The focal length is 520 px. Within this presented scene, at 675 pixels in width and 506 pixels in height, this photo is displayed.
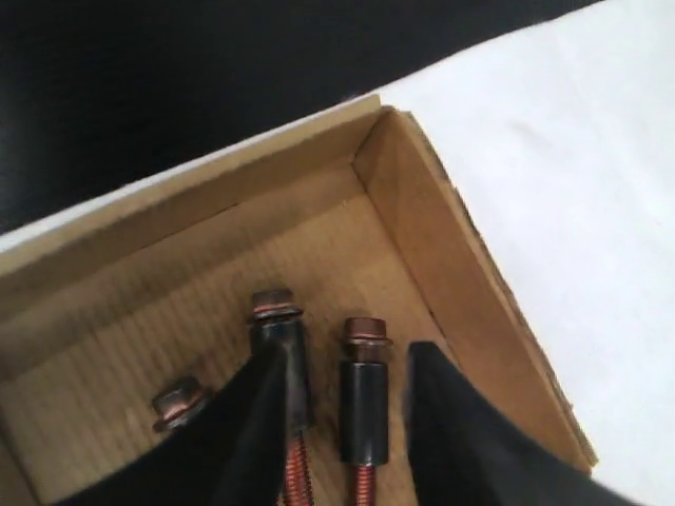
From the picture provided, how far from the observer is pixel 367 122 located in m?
0.170

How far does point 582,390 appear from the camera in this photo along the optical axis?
0.222 m

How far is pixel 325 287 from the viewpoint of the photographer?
7.41 inches

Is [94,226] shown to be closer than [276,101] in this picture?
Yes

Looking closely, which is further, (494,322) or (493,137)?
(493,137)

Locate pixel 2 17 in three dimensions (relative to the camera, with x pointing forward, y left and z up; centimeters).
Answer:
(16.9, 10.8, 6.9)

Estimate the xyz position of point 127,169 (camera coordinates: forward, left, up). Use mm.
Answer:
(172, 69, 20)

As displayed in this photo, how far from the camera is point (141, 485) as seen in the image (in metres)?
0.064

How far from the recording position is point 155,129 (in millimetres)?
178

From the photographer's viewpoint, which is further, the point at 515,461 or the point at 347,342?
the point at 347,342

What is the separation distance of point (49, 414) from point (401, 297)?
0.120 metres

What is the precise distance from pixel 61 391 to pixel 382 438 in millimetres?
98

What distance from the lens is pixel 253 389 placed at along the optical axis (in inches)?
3.75

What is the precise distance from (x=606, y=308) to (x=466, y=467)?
0.592 feet

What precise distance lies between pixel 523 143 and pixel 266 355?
0.565ft

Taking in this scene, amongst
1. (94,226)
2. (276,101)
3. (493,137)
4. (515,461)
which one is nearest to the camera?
(515,461)

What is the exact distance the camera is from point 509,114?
23.2cm

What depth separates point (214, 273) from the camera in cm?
17.5

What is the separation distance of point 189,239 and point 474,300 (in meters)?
0.099

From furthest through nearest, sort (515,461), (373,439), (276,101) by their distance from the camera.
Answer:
(276,101), (373,439), (515,461)

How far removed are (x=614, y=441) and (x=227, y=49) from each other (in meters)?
0.225

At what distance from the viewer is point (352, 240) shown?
19.5 cm

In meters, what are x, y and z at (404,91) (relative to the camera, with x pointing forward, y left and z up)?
(0.215, -0.027, 0.058)
